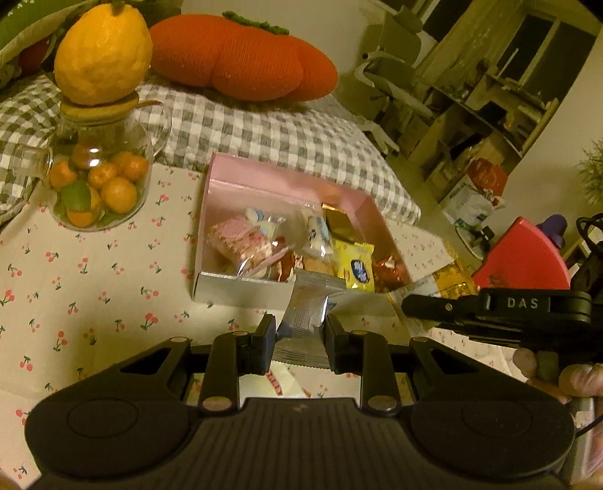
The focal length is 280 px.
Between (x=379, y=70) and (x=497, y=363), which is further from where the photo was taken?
(x=379, y=70)

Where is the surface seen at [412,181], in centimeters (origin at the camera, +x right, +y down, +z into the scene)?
(81.2, -53.1, 184.2)

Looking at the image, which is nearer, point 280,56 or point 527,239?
point 280,56

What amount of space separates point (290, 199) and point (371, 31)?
211.9 cm

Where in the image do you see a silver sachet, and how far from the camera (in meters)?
[307, 309], 0.153 meters

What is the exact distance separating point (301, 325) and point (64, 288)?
217 mm

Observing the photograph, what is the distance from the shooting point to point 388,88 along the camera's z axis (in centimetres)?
149.6

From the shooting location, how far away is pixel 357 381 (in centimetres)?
25.8

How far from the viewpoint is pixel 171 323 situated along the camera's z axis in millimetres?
222

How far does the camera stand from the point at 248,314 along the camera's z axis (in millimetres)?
264

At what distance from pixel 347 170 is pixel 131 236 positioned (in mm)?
351

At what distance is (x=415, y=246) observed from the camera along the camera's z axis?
19.62 inches

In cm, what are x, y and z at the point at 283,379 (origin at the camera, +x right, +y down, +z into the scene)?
(-1.3, 10.2, 21.8)

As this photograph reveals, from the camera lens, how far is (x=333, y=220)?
388 mm

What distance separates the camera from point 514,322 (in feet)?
0.428

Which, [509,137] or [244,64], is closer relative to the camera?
[244,64]

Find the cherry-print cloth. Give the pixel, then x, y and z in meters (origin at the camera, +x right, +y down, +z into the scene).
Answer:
(94,264), at (-0.196, 0.008, 0.218)

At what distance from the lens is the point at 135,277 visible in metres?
0.233

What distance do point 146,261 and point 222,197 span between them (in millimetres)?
142
